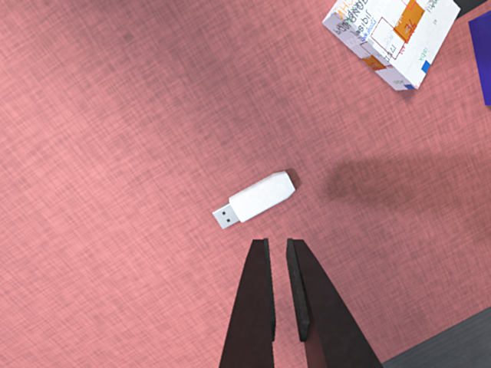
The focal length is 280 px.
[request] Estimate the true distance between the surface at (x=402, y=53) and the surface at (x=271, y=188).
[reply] ~9.4cm
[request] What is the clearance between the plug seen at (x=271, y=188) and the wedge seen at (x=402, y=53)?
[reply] ~7.3cm
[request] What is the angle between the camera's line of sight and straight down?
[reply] ~17 deg
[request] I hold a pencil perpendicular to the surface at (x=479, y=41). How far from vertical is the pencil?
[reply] ~90 deg
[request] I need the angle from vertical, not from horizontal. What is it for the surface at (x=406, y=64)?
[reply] ~71 deg
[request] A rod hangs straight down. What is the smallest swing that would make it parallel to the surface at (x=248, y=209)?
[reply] ~90 deg
